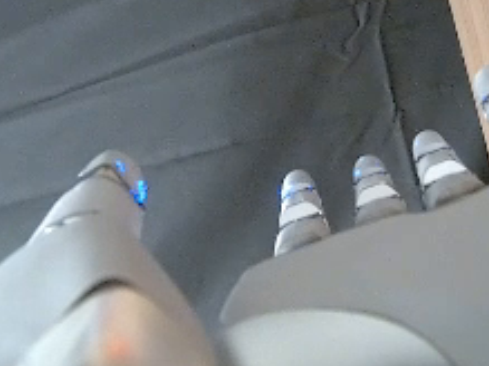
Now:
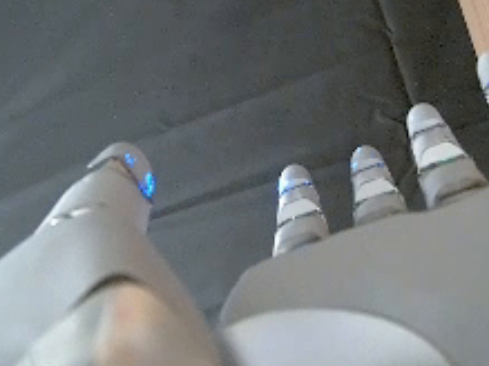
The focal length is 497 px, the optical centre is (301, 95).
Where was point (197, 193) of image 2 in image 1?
[145, 54]
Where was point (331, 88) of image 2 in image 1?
out of view
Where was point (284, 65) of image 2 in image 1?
out of view
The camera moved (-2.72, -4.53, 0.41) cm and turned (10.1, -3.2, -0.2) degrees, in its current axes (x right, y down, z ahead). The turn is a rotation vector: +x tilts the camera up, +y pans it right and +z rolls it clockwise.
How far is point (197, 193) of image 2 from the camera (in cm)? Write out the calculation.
Same point in image 1: (145, 54)
Lens distortion: small, but non-square pixels can throw off triangulation
Depth by eye ≈ 56.7 cm
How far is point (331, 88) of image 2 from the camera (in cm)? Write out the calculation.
Same point in image 1: out of view, so can't triangulate
Depth by eye ≈ 57.2 cm
